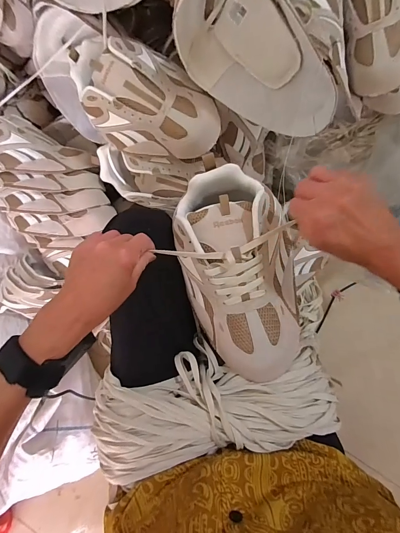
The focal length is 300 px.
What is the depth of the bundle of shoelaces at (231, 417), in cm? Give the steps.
Opposite edges: (94, 434), (329, 379)
Real size ~ 29.9 cm
Size in pixels = sqrt((329 - 94)**2 + (434 - 379)**2) = 241 px
Depth = focal length * real size / size in pixels = 300 * 29.9 / 241 = 37.2 cm
